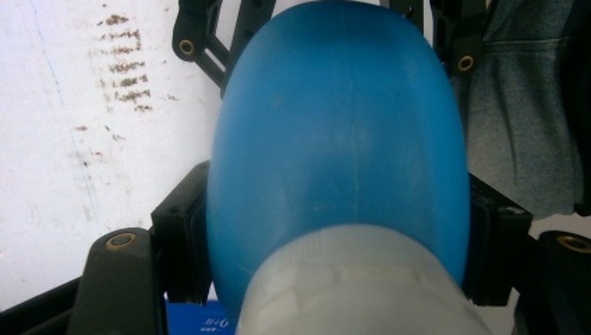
> Where along the depth axis is the pale cap located at (356, 278), counting from the camera (centimeters)? Roughly is fine.
5 cm
> what is distance of the spot at (335, 85) to the camera
Use centimeters. Roughly is fine.
7 cm
> How far away does the spot at (117, 113) sit from the point where this was shot (centimeters)? Roughly is fine.
25 cm
